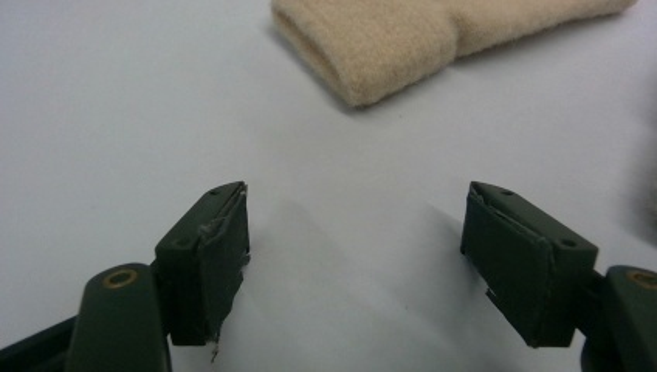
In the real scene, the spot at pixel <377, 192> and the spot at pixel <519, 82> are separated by 90 millimetres, point to point.
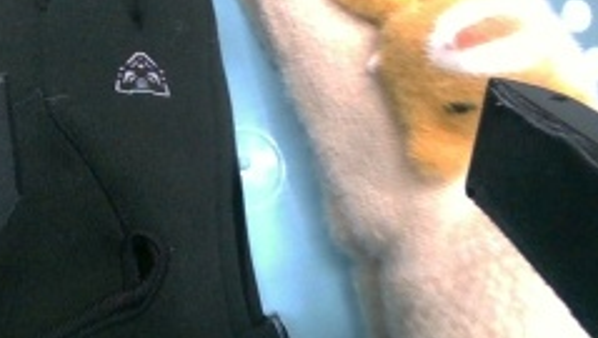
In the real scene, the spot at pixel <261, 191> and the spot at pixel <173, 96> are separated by 45 millimetres, point to point.
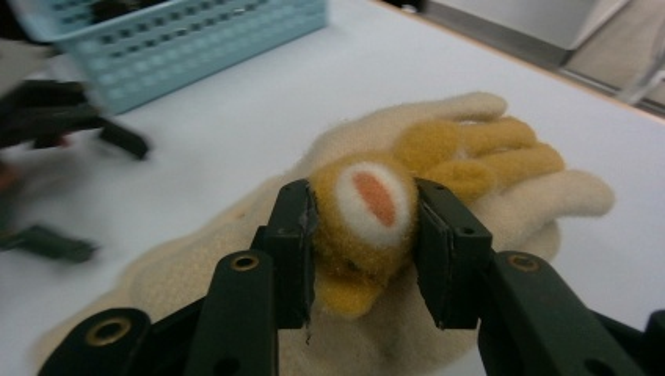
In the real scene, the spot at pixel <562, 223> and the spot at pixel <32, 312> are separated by 366 millimetres, point to point.
